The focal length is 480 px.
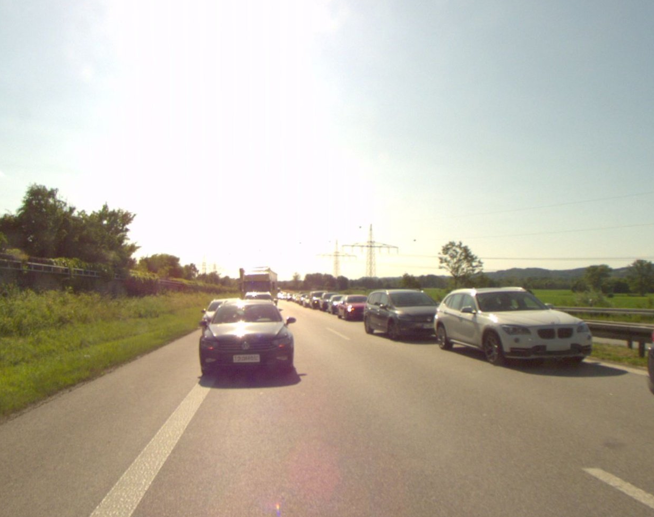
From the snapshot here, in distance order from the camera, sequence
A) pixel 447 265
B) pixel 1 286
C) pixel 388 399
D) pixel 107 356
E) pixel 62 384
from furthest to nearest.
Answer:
1. pixel 447 265
2. pixel 1 286
3. pixel 107 356
4. pixel 62 384
5. pixel 388 399

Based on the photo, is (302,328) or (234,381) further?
(302,328)

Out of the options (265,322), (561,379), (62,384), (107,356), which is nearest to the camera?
(62,384)

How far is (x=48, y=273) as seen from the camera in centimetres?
1748

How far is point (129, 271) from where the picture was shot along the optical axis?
2871 centimetres

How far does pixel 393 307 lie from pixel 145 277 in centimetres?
2167

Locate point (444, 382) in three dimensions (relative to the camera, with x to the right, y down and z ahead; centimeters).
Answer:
(201, 223, 882)

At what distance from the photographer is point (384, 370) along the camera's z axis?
10267 millimetres

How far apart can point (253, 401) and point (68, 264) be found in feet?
52.7

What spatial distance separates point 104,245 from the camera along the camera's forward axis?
24.9m

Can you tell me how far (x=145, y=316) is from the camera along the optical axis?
2590 centimetres

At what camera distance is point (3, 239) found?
17.3 meters

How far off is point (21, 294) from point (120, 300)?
9109 mm

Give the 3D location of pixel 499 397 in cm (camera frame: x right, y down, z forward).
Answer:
(255, 214, 770)

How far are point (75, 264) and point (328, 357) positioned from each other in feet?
47.6

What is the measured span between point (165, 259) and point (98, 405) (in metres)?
48.0

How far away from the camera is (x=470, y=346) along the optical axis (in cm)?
1112

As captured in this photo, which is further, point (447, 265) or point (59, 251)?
point (447, 265)

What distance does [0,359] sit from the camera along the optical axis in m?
10.3

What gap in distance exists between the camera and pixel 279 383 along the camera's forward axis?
28.8 ft

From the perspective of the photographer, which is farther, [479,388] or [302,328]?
[302,328]

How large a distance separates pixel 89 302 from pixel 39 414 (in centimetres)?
1472

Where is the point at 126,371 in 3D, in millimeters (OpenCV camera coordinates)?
(-4730, 2617, 10524)
